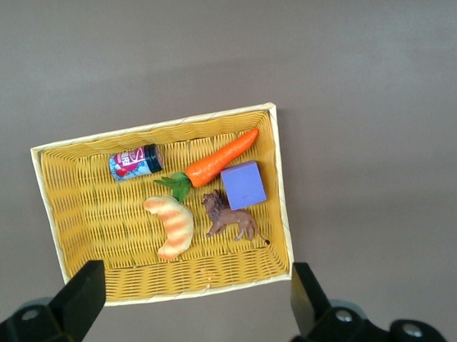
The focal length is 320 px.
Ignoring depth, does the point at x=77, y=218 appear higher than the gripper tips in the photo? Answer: yes
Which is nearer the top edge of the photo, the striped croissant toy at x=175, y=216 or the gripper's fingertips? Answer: the striped croissant toy at x=175, y=216
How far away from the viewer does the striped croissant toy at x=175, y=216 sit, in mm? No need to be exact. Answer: approx. 534 millimeters
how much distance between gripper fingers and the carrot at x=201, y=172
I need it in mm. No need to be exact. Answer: approx. 359 millimeters
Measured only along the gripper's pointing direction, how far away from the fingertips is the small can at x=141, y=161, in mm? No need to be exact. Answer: approx. 350 millimeters
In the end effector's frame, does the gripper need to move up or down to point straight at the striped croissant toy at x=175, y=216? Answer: down
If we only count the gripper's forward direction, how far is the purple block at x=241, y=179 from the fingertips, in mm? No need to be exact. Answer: approx. 338 millimeters
